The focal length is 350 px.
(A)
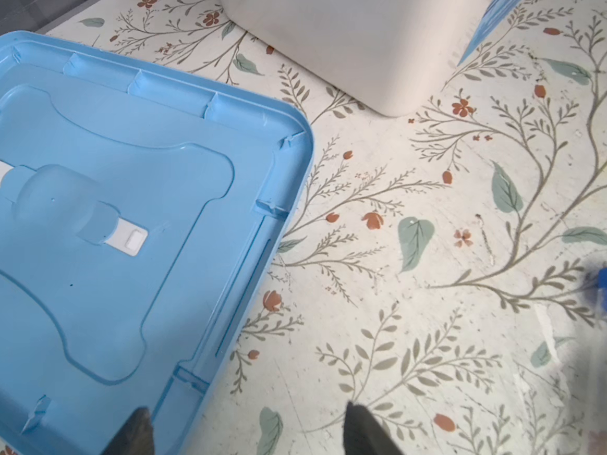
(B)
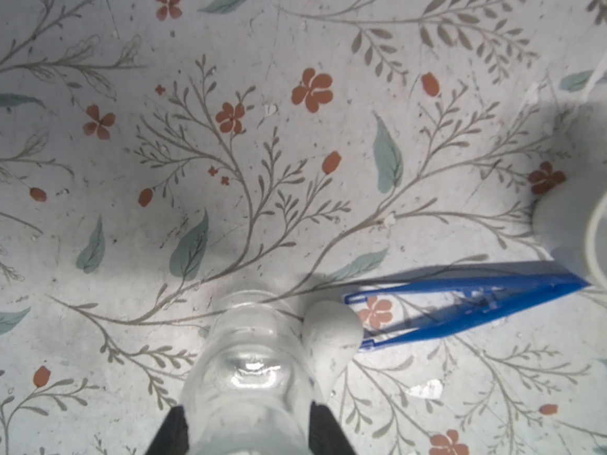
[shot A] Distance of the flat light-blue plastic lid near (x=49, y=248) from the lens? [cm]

22.1 centimetres.

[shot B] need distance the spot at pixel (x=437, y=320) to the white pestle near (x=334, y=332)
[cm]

5.0 centimetres.

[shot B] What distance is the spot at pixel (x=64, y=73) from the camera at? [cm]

13.6 centimetres.

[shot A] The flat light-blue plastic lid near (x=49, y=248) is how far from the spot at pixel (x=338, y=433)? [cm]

21.5 centimetres.

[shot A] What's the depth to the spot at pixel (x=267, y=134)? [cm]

24.9 centimetres.

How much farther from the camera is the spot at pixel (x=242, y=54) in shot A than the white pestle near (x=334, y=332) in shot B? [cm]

12.7 centimetres.

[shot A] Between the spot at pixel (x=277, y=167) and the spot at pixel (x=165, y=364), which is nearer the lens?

The spot at pixel (x=165, y=364).

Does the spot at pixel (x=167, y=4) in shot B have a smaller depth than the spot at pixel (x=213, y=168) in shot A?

Yes.

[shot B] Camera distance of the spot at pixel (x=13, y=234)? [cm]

14.4 centimetres.

